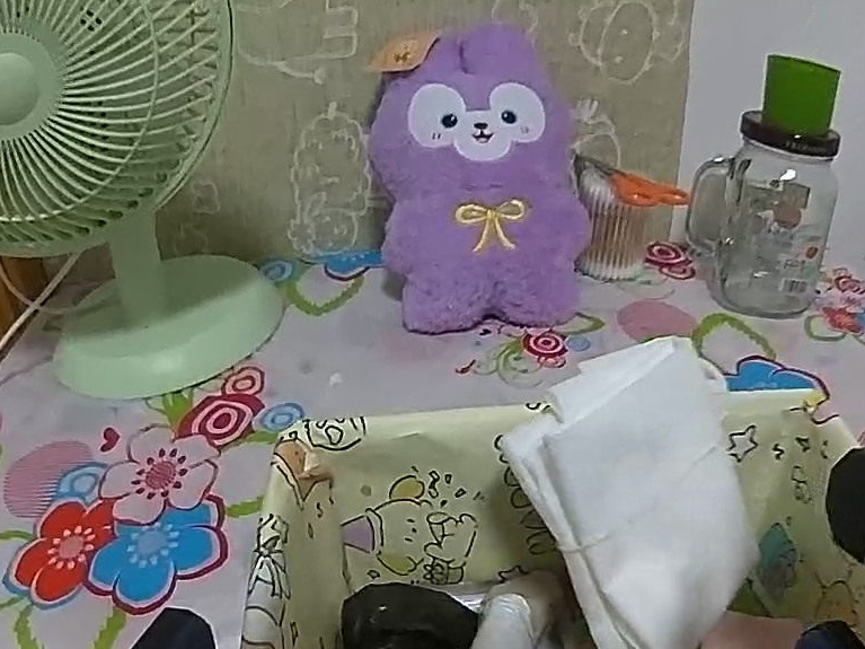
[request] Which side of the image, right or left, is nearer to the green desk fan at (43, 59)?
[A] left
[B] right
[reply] A
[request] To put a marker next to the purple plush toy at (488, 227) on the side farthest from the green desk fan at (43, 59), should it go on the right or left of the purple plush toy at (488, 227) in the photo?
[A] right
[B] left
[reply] A
